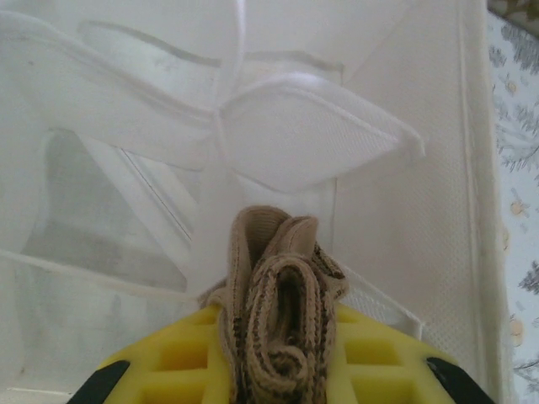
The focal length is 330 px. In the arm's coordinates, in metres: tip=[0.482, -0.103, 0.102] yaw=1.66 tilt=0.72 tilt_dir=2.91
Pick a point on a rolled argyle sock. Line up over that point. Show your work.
Rolled argyle sock: pixel (278, 303)
Spot straight below the gripper: (278, 322)
Gap right in the picture ≈ -0.004 m
Gap up in the picture ≈ 0.006 m
Picture right, in the arm's axes = (cos(yaw), sin(yaw)) = (cos(1.66), sin(1.66)) = (-0.089, 0.996)
Picture up, in the arm's axes = (-sin(yaw), cos(yaw)) = (-0.996, -0.089)
Move = gap right * picture right + gap up * picture up = -0.004 * (-0.089, 0.996) + 0.006 * (-0.996, -0.089) = (-0.006, -0.005) m
Target = tip + move = (0.482, -0.103) + (-0.006, -0.005) = (0.476, -0.108) m
Length of the move = sqrt((-0.006)^2 + (-0.005)^2) = 0.008 m
Already lined up (within 0.02 m)? 0.008 < 0.02, so yes
